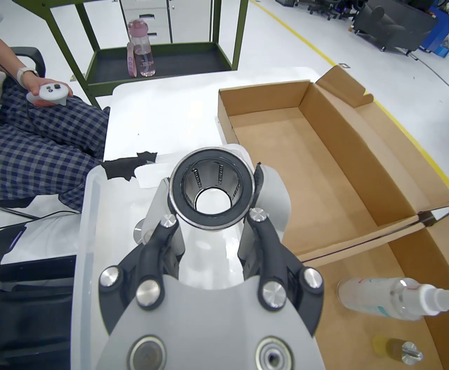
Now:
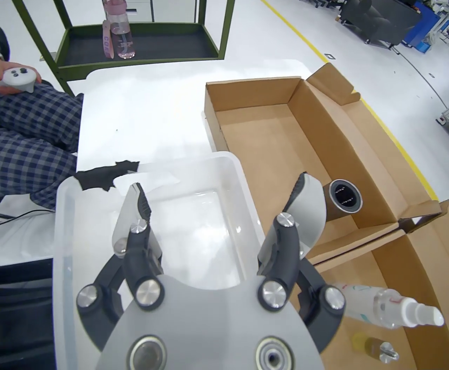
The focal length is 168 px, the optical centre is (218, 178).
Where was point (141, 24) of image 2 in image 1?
[160, 45]
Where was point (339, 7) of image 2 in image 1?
[351, 18]
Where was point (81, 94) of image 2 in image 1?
[108, 108]
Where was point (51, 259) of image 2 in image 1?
[74, 256]
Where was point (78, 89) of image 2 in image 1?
[105, 103]
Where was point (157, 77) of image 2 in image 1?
[175, 88]
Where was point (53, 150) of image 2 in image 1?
[81, 155]
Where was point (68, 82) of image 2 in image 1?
[96, 98]
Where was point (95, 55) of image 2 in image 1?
[120, 74]
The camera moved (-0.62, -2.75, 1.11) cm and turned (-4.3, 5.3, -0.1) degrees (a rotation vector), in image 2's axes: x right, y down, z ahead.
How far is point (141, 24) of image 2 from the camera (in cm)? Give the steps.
In image 1: (160, 45)
Lens distortion: too large to triangulate
Depth by eye ≈ 76.0 cm
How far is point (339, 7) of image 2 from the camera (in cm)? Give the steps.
In image 1: (351, 18)
Lens distortion: too large to triangulate
Depth by eye ≈ 305.5 cm
